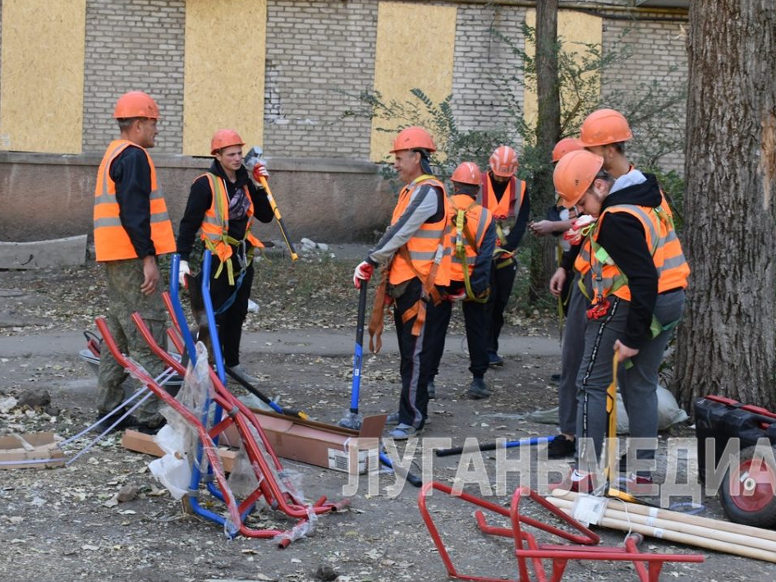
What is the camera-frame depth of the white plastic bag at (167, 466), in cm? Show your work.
Opposite edges: (163, 426), (180, 500)
Actual size across the view ≈ 32.7 cm
Size in the image = √((180 − 163)² + (500 − 426)²) = 76 px
Focal length ≈ 1060 px
Depth = focal length × actual size / size in the image = 1060 × 32.7 / 76 = 456.1 cm
